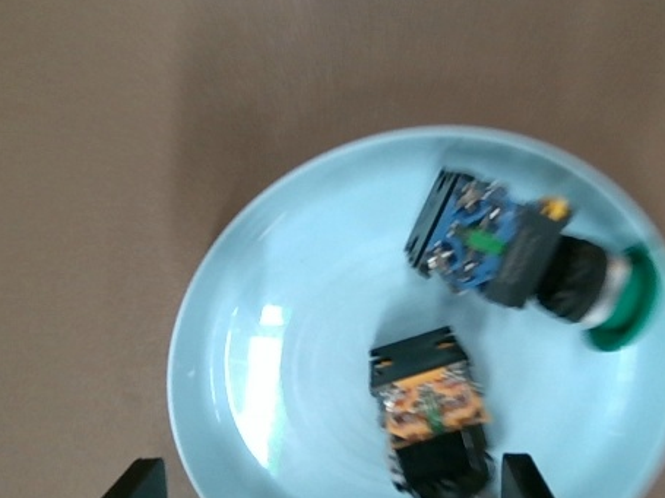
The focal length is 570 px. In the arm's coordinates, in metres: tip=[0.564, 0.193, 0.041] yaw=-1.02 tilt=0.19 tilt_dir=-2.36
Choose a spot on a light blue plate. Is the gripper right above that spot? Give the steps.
Light blue plate: pixel (281, 378)
Going straight down, the gripper lands at: (339, 377)
Error right in the image ≈ -0.022 m
Error up in the image ≈ 0.001 m
Image right, in the arm's axes = (cos(yaw), sin(yaw)) = (cos(-1.02), sin(-1.02)) = (0.523, -0.852)
Image up, in the arm's axes = (-sin(yaw), cos(yaw)) = (0.852, 0.523)
Move = error right × image right + error up × image up = -0.022 × (0.523, -0.852) + 0.001 × (0.852, 0.523) = (-0.011, 0.019) m
Target = tip + move = (0.564, 0.193) + (-0.011, 0.019) = (0.553, 0.212) m
Length of the move = √((-0.011)² + 0.019²) = 0.022 m
Lined up (within 0.02 m)? 0.022 ≥ 0.02, so no
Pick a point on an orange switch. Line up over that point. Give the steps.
Orange switch: pixel (433, 425)
Going straight down, the gripper lands at: (339, 377)
Error right in the image ≈ 0.033 m
Error up in the image ≈ -0.007 m
Image right, in the arm's axes = (cos(yaw), sin(yaw)) = (cos(-1.02), sin(-1.02)) = (0.523, -0.852)
Image up, in the arm's axes = (-sin(yaw), cos(yaw)) = (0.852, 0.523)
Move = error right × image right + error up × image up = 0.033 × (0.523, -0.852) + (-0.007) × (0.852, 0.523) = (0.011, -0.032) m
Target = tip + move = (0.564, 0.193) + (0.011, -0.032) = (0.575, 0.161) m
Length of the move = √(0.011² + (-0.032)²) = 0.034 m
Lined up already (within 0.02 m)? 0.034 ≥ 0.02, so no
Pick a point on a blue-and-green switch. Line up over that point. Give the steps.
Blue-and-green switch: pixel (515, 250)
Going straight down, the gripper lands at: (339, 377)
Error right in the image ≈ 0.056 m
Error up in the image ≈ 0.057 m
Image right, in the arm's axes = (cos(yaw), sin(yaw)) = (cos(-1.02), sin(-1.02)) = (0.523, -0.852)
Image up, in the arm's axes = (-sin(yaw), cos(yaw)) = (0.852, 0.523)
Move = error right × image right + error up × image up = 0.056 × (0.523, -0.852) + 0.057 × (0.852, 0.523) = (0.078, -0.018) m
Target = tip + move = (0.564, 0.193) + (0.078, -0.018) = (0.642, 0.175) m
Length of the move = √(0.078² + (-0.018)²) = 0.080 m
Lined up already (within 0.02 m)? 0.080 ≥ 0.02, so no
